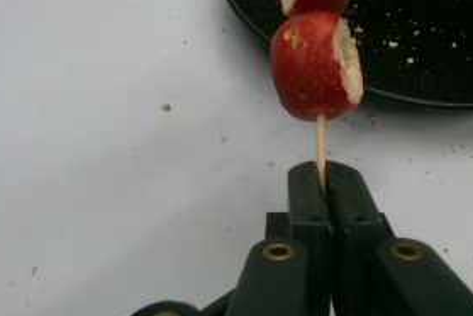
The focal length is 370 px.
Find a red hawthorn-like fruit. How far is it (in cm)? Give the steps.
Pixel: (316, 73)
Edges: (304, 13), (325, 118)
Apparent span = √((325 - 304)² + (118 - 13)²) = 107 px
Real span ≈ 2.5 cm
Distance = focal length × real span / apparent span = 370 × 2.5 / 107 = 8.6 cm
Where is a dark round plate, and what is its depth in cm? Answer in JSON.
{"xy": [472, 34], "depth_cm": 20.7}
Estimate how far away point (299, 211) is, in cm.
8.2
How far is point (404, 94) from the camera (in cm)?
15.6
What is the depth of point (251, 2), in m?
0.188
